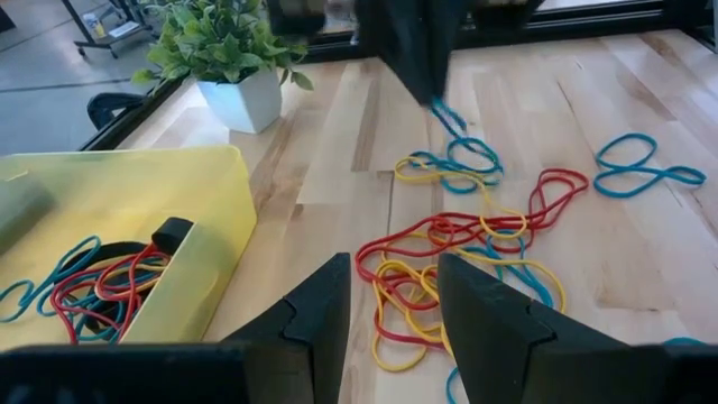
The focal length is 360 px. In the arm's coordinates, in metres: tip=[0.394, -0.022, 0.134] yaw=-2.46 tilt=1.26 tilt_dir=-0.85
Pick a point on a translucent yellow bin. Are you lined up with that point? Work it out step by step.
Translucent yellow bin: at (106, 194)
Spot straight below the gripper: below the image
Error right in the image ≈ -0.268 m
Error up in the image ≈ 0.202 m
Image right, in the arm's axes = (cos(yaw), sin(yaw)) = (cos(-2.46), sin(-2.46)) = (-0.777, -0.630)
Image up, in the arm's axes = (-sin(yaw), cos(yaw)) = (0.630, -0.777)
Move = error right × image right + error up × image up = -0.268 × (-0.777, -0.630) + 0.202 × (0.630, -0.777) = (0.335, 0.012) m
Target = tip + move = (0.394, -0.022) + (0.335, 0.012) = (0.729, -0.010) m
Length of the move = √(0.335² + 0.012²) = 0.335 m
Lined up (within 0.02 m)? 0.335 ≥ 0.02, so no
